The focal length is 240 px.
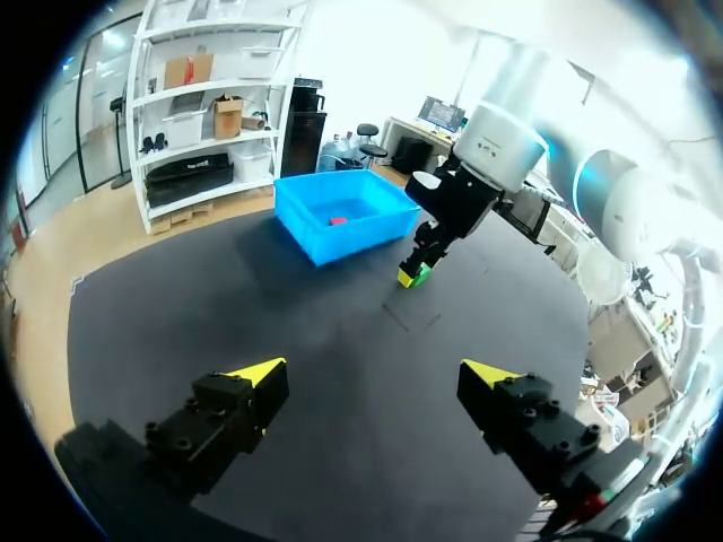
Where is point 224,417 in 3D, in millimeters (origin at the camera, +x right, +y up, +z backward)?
(-46, -44, -54)

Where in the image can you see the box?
[338, 215]

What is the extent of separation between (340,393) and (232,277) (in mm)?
212

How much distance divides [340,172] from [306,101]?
1.750m

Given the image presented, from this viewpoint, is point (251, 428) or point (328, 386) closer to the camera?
point (251, 428)

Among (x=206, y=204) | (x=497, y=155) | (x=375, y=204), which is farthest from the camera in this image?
(x=206, y=204)

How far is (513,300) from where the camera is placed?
1.397ft

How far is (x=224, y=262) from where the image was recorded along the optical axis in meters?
0.304

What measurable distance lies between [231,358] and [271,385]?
0.176 meters

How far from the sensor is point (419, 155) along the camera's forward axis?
275.2cm

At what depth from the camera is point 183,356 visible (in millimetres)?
195

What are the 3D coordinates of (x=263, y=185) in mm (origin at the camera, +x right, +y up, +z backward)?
(-854, 713, -1640)

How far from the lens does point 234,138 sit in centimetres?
115.8

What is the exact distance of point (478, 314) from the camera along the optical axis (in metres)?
0.368

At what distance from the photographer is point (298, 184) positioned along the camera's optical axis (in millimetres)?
395

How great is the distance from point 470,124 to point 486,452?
383mm

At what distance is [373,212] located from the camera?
1.630 feet

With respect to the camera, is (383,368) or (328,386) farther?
(383,368)
